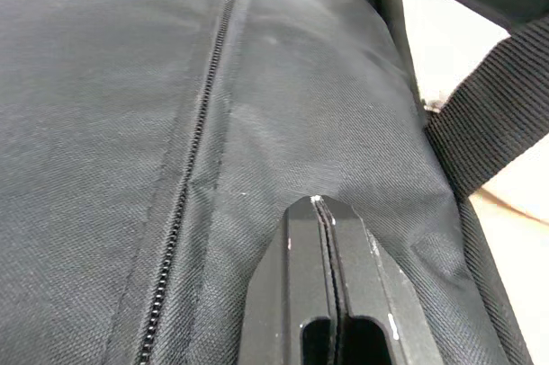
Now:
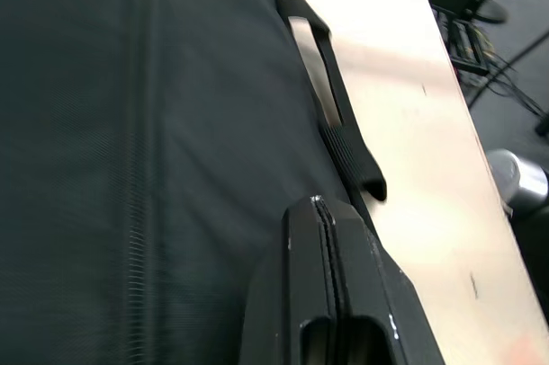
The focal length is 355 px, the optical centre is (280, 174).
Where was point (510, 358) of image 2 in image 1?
out of view
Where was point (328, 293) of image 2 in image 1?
on the gripper
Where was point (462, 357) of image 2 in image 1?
out of view
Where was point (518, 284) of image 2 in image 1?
out of view
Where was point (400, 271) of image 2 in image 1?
on the gripper
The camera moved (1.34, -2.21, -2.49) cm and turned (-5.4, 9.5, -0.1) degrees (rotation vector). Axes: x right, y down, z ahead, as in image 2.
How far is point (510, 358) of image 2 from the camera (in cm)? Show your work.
In image 1: out of view, so can't triangulate
Estimated depth ≈ 13.5 cm
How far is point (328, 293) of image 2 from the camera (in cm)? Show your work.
In image 1: it moves with the camera, so can't triangulate
Estimated depth ≈ 6.1 cm
